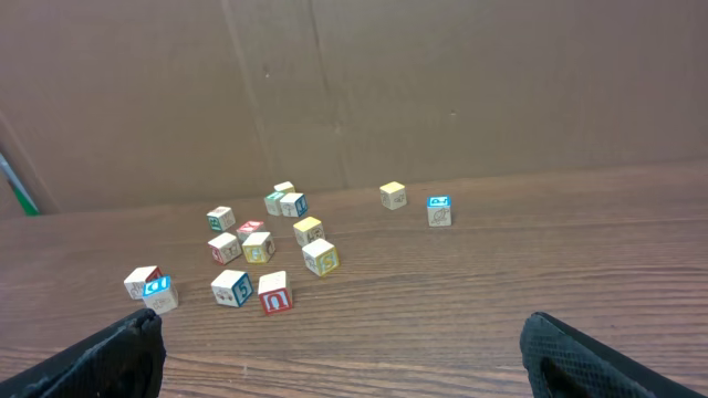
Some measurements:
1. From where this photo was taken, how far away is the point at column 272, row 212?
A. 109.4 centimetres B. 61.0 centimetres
B.
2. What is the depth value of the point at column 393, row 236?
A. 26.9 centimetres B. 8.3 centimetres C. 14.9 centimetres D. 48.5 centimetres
D.
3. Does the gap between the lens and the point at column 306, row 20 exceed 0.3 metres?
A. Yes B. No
A.
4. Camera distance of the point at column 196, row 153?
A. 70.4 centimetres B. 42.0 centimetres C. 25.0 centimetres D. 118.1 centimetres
A.
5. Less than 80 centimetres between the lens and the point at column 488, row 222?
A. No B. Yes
B.
